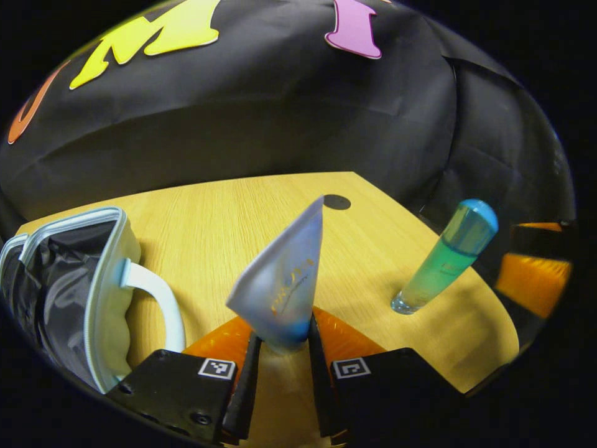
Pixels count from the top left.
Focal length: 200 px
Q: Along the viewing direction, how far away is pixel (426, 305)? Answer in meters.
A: Approximately 0.181 meters.
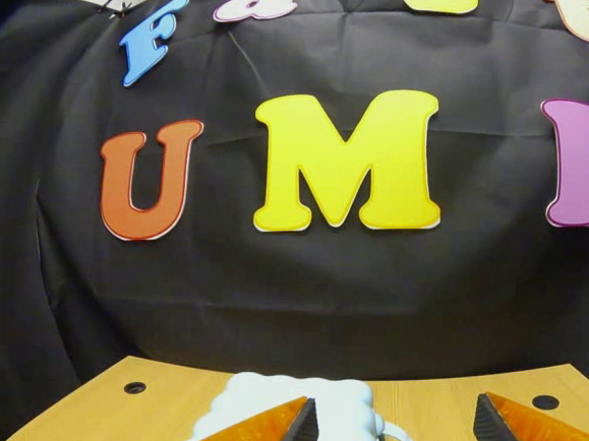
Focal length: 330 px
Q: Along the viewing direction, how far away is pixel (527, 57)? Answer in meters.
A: Approximately 0.470 meters.
